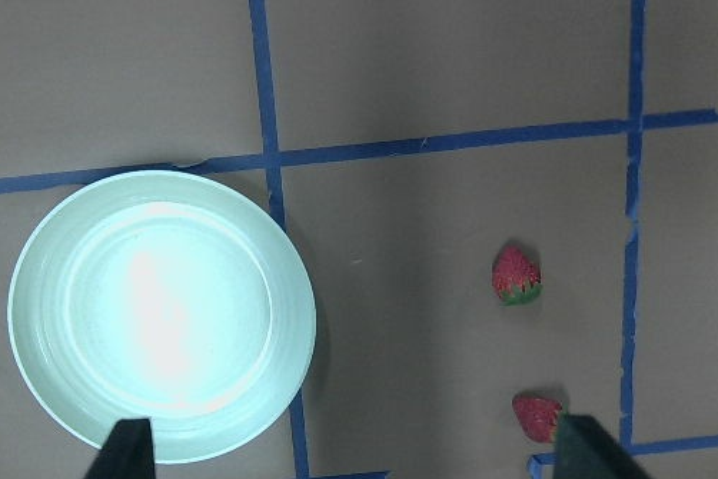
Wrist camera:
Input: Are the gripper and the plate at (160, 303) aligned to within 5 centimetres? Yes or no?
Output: No
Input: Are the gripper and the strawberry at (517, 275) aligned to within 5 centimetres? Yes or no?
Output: No
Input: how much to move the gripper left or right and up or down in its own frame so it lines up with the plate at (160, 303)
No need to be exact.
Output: 12 centimetres left / 4 centimetres down
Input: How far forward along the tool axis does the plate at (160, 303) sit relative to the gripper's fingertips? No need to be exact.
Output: 29 centimetres
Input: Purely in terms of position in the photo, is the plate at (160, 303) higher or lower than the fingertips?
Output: Higher
